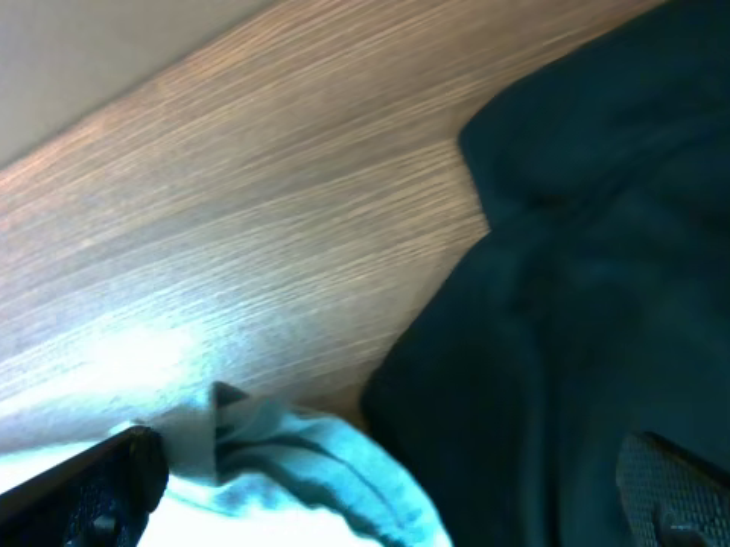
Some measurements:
Is the black garment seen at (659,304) leftward or rightward of the gripper? -> right
